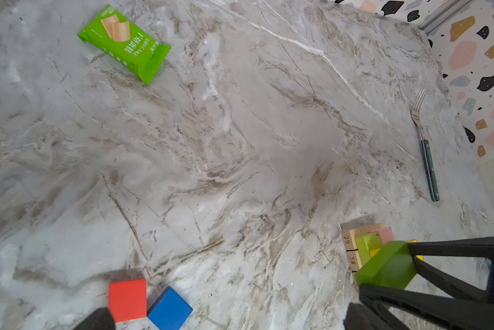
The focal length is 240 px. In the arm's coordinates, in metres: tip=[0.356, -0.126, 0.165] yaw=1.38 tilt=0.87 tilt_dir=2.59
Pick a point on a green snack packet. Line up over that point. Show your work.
Green snack packet: at (111, 32)
Where the gripper would land: (168, 295)
Gap right in the image ≈ -0.082 m
Gap up in the image ≈ 0.252 m
Image right, in the arm's axes = (cos(yaw), sin(yaw)) = (cos(1.38), sin(1.38)) = (0.190, 0.982)
Image up, in the arm's axes = (-sin(yaw), cos(yaw)) = (-0.982, 0.190)
Move = gap right * image right + gap up * image up = -0.082 * (0.190, 0.982) + 0.252 * (-0.982, 0.190) = (-0.263, -0.033) m
New position = tip + move = (0.356, -0.126) + (-0.263, -0.033) = (0.093, -0.159) m
Distance to move = sqrt((-0.263)^2 + (-0.033)^2) = 0.265 m
Lined up already (within 0.02 m)? 0.265 >= 0.02, so no
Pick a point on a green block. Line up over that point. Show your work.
Green block: at (389, 269)
Where the gripper would land: (168, 295)
Gap right in the image ≈ 0.157 m
Gap up in the image ≈ 0.019 m
Image right, in the arm's axes = (cos(yaw), sin(yaw)) = (cos(1.38), sin(1.38)) = (0.190, 0.982)
Image up, in the arm's axes = (-sin(yaw), cos(yaw)) = (-0.982, 0.190)
Move = gap right * image right + gap up * image up = 0.157 * (0.190, 0.982) + 0.019 * (-0.982, 0.190) = (0.011, 0.158) m
New position = tip + move = (0.356, -0.126) + (0.011, 0.158) = (0.367, 0.032) m
Distance to move = sqrt(0.011^2 + 0.158^2) = 0.158 m
Lined up already (within 0.02 m)? 0.158 >= 0.02, so no
